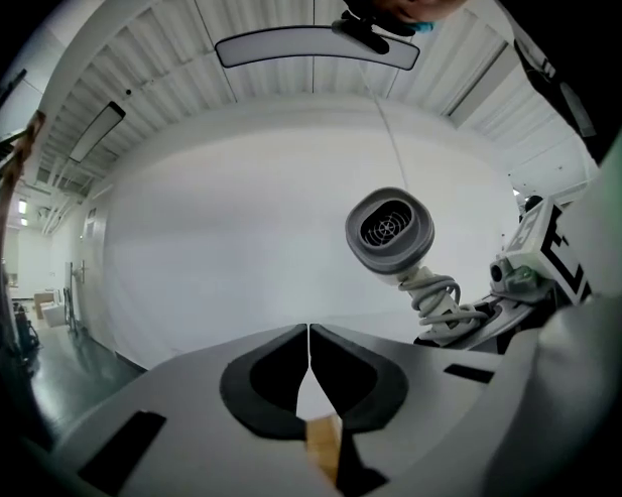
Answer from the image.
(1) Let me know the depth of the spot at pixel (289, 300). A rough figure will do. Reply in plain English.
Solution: The depth is 0.84m.
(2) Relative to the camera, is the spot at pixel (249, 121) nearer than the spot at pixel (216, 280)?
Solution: Nope
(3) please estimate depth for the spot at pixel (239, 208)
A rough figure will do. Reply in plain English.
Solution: 0.90m.
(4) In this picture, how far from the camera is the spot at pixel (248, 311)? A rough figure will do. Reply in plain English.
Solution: Depth: 0.84m.
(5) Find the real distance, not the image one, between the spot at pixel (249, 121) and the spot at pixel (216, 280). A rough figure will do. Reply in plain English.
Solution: About 1.26m.
